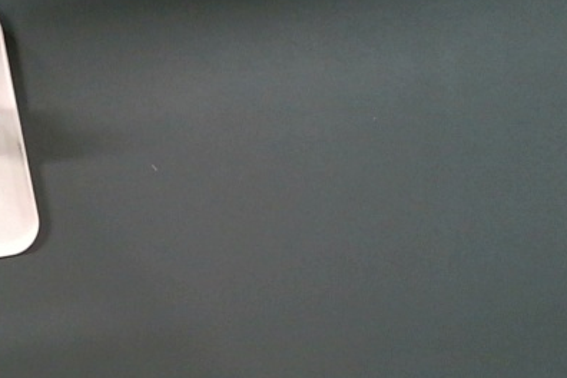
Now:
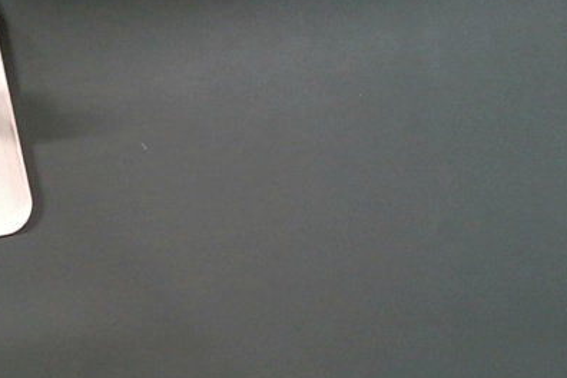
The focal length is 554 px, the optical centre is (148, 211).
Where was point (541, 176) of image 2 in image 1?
[556, 203]
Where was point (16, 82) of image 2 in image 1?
[25, 100]
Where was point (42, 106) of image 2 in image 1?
[51, 125]
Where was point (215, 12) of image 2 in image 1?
[228, 32]
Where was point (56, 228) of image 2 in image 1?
[63, 248]
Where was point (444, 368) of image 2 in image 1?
out of view
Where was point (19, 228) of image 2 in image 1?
[26, 247]
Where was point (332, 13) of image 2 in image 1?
[346, 35]
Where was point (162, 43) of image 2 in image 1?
[174, 63]
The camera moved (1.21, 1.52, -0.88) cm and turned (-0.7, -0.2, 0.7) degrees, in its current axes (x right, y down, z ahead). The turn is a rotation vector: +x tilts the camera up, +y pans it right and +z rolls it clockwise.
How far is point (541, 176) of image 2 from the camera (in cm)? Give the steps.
Match in image 1: (556, 203)
Lens distortion: too large to triangulate
Estimated depth ≈ 57.9 cm
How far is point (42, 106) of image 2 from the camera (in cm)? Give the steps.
Match in image 1: (51, 125)
Lens distortion: small
With the camera's turn undone = (51, 125) rotated by (0.7, 0.2, -0.7) degrees = (52, 119)
Disparity in y = 119 − 106 = 13 px
Pixels from centre = 119 − 211 = -92 px
Depth = (focal length × move down − pixels from centre × move ahead) / disparity = (554 × 1.52 − (-92) × (-0.88)) / 13 = (842.08 − 80.96) / 13 = 761.12 / 13 = 58.5 cm
